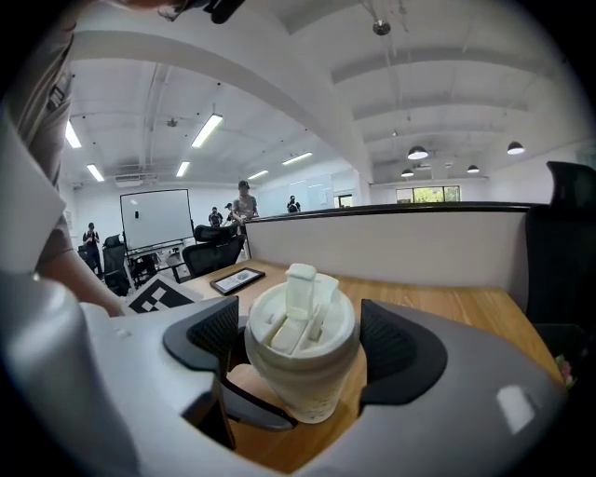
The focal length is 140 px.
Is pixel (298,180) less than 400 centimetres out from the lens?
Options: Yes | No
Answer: No
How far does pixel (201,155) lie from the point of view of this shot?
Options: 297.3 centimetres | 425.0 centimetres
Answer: 425.0 centimetres
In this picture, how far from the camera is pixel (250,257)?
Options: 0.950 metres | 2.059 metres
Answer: 0.950 metres
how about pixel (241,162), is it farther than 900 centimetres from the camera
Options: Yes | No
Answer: No
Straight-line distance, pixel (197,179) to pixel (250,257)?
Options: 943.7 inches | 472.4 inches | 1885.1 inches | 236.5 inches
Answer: 236.5 inches
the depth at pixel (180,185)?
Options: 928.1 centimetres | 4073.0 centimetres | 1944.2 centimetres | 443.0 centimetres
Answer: 443.0 centimetres
